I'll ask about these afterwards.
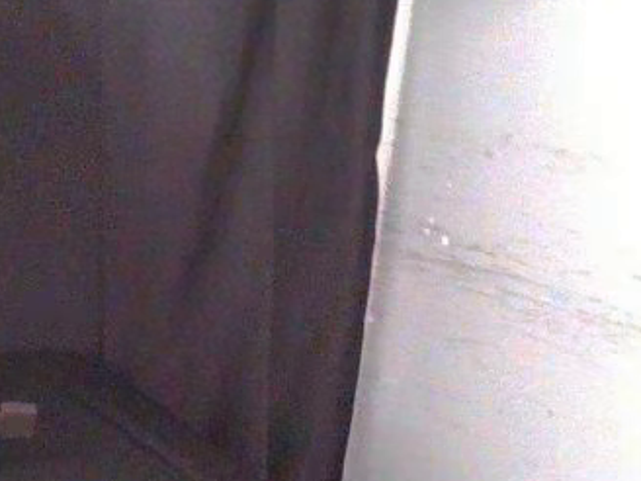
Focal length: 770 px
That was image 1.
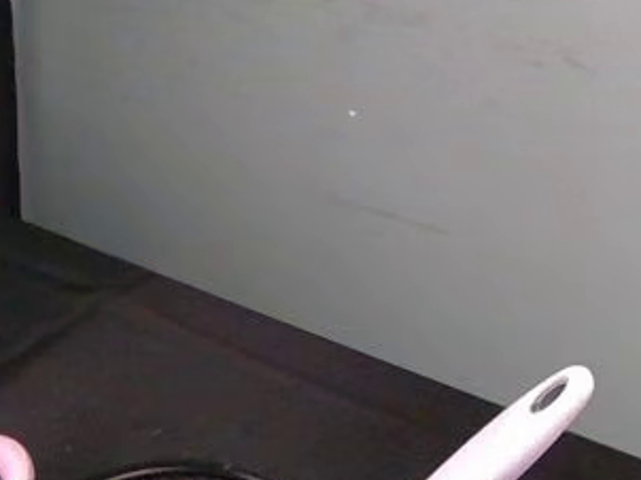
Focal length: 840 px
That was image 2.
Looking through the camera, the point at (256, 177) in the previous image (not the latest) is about 35.1 in away.
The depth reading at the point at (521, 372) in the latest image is 31.8 in.
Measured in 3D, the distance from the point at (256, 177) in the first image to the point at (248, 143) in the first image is 1.5 in.
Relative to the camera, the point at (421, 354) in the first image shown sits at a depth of 35.1 in.
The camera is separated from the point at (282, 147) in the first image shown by 35.0 in.
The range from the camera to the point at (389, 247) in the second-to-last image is 36.5 in.
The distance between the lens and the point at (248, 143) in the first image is 34.7 in.
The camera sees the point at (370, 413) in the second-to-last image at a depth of 37.3 in.
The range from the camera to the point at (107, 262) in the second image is 21.7 in.
